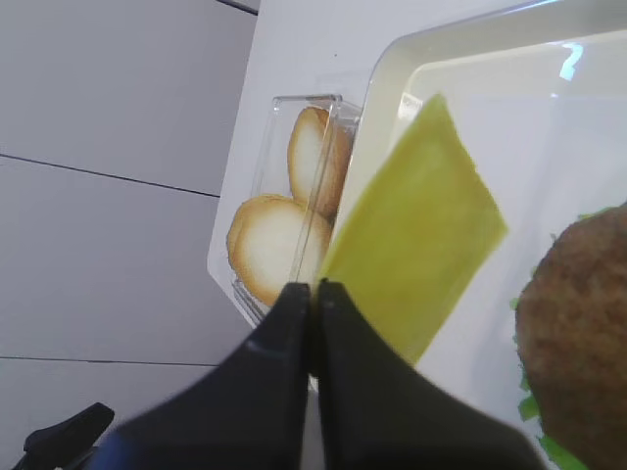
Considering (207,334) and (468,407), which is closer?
(468,407)

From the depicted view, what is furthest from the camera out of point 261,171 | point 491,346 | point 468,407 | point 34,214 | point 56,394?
point 56,394

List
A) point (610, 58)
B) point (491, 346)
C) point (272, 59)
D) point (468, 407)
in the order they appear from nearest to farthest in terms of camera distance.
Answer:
point (468, 407)
point (610, 58)
point (491, 346)
point (272, 59)

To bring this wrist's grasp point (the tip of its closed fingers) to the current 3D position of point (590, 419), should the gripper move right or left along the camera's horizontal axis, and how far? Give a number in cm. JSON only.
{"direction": "right", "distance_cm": 8.6}

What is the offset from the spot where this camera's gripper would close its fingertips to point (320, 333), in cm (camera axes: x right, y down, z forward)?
(0.1, -0.1, -2.3)

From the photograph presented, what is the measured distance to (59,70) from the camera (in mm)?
917

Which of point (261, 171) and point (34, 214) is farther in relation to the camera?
point (34, 214)

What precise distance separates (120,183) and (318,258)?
2.517 ft

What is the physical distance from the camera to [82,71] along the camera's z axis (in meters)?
0.934

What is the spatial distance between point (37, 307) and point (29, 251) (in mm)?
120

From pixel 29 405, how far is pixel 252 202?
0.907 m

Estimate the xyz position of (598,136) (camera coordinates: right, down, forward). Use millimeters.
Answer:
(123, -37, 211)

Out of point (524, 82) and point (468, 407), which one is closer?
point (468, 407)

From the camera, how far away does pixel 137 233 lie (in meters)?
1.037

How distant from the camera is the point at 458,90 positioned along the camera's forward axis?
11.74 inches

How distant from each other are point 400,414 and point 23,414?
3.948 ft

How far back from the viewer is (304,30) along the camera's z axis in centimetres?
55.0

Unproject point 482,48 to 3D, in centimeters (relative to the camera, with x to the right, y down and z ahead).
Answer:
(9.7, -10.0, 28.1)

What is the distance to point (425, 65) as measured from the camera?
0.330 m

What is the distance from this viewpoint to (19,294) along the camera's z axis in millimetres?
961

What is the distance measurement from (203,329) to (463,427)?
1.144 metres

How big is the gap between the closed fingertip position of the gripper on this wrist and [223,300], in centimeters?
106.1

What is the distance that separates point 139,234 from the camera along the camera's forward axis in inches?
40.91

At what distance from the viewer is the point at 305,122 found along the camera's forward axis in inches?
16.12

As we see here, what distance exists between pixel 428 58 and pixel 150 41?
2.647 feet

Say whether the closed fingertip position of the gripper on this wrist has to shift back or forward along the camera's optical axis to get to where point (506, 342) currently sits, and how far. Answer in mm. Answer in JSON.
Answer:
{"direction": "forward", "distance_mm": 113}

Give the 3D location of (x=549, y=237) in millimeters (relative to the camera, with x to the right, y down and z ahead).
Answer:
(108, 8, 224)
